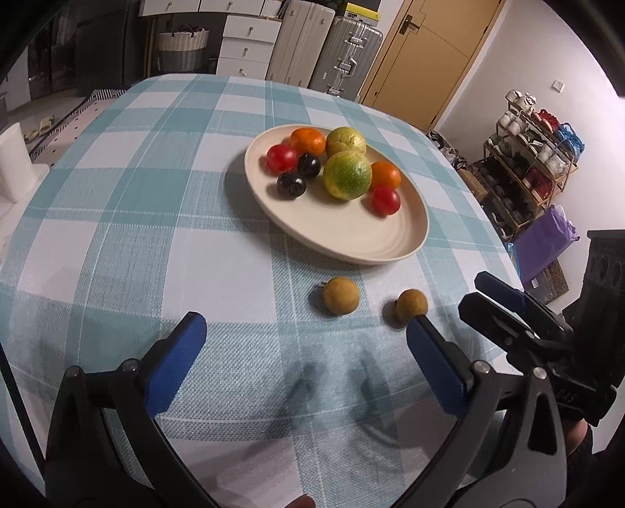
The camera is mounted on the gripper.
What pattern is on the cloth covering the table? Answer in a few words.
Blue-green and white checks
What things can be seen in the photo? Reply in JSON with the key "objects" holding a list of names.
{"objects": ["gripper", "table", "tablecloth", "plate", "fruit", "suitcases", "drawers", "basket", "door", "shoe rack", "shoes", "purple bag"]}
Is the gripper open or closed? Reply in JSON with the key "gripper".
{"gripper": "open"}
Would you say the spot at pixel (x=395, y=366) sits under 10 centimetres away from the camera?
Nope
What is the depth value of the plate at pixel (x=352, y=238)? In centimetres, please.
Depth: 24.6 centimetres.
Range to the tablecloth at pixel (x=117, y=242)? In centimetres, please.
16.1 centimetres from the camera.
